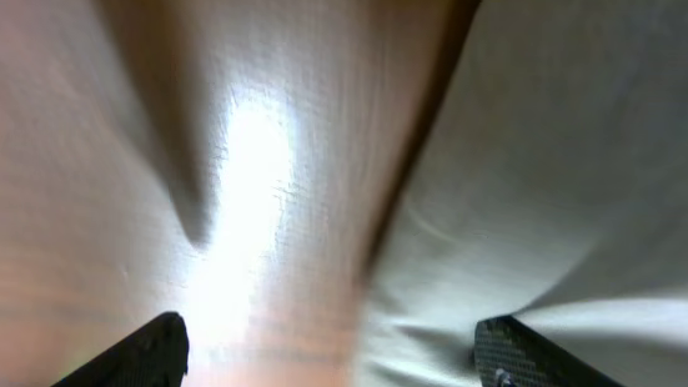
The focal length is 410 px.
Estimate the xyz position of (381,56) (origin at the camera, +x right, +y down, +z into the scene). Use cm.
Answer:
(0.7, -2.4, 7.2)

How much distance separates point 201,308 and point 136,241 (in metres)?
0.033

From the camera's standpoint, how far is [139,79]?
70mm

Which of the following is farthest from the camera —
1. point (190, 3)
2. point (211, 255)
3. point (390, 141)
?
point (211, 255)

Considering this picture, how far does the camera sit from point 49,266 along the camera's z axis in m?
0.102

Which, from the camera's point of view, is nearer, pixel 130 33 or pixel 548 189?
pixel 130 33

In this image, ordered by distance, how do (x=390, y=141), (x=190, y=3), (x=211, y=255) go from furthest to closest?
(x=211, y=255) → (x=390, y=141) → (x=190, y=3)

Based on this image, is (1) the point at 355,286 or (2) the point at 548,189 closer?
(2) the point at 548,189

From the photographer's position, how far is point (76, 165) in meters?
0.082

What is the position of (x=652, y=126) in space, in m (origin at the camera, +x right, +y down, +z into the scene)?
(0.065, -0.014, 0.087)

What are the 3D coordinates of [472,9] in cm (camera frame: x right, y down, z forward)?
(2.1, -3.0, 6.7)

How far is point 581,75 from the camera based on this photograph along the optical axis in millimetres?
77

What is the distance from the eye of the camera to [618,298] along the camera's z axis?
5.01 inches

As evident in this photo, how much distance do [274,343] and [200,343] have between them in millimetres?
25

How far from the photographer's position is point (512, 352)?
8.1 centimetres

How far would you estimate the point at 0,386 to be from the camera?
0.146 m

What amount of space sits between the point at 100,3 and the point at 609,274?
0.142 m

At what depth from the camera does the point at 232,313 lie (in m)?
0.124

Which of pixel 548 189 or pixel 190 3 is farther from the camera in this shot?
pixel 548 189

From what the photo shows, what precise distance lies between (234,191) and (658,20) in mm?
87

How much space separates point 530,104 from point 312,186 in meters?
0.048

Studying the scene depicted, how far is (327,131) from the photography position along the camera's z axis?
8.1 cm

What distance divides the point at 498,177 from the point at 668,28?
0.040m
